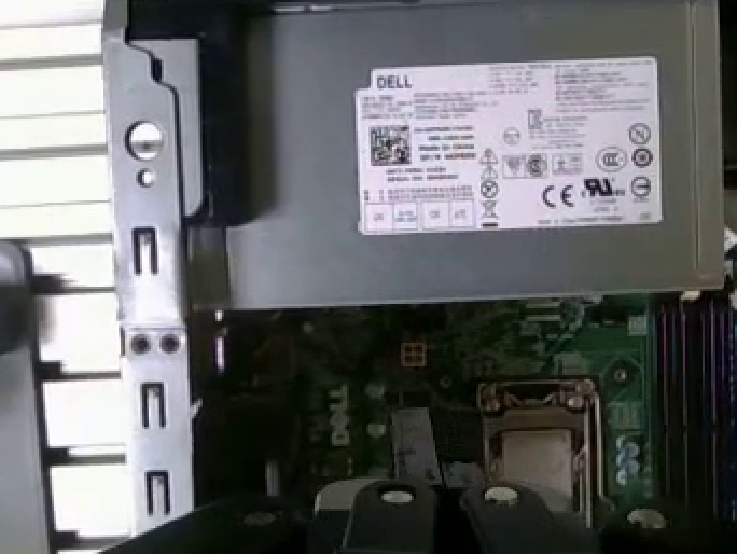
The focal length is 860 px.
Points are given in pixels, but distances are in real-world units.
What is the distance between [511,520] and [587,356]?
0.892 ft

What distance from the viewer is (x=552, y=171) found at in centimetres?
21.8

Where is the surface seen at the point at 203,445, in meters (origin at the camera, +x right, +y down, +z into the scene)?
(-0.042, 0.043, 0.221)

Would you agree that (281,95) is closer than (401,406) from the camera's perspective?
Yes

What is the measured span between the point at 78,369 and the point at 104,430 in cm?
3.0

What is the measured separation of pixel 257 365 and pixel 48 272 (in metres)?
0.124

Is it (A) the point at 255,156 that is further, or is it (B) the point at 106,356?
(B) the point at 106,356

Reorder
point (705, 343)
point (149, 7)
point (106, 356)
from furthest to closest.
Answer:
1. point (106, 356)
2. point (705, 343)
3. point (149, 7)

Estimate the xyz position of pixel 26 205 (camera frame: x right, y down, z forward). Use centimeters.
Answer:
(-15.2, -3.2, 37.6)

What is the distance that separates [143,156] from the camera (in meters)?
0.205

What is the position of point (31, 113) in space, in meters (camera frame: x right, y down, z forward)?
(-0.149, -0.072, 0.370)

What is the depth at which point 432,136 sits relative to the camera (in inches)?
8.55

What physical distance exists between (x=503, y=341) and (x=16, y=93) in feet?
0.785

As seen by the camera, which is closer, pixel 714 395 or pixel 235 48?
pixel 235 48

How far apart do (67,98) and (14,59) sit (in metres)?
0.029

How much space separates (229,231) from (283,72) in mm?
43

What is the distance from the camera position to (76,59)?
366 millimetres

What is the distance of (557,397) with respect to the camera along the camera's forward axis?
370 millimetres

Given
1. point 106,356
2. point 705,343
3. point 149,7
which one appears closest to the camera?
point 149,7

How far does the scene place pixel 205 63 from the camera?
0.203 meters

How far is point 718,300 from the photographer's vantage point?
35.2cm

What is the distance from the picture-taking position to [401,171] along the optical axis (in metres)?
0.218

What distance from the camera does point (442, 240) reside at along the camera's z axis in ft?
0.725
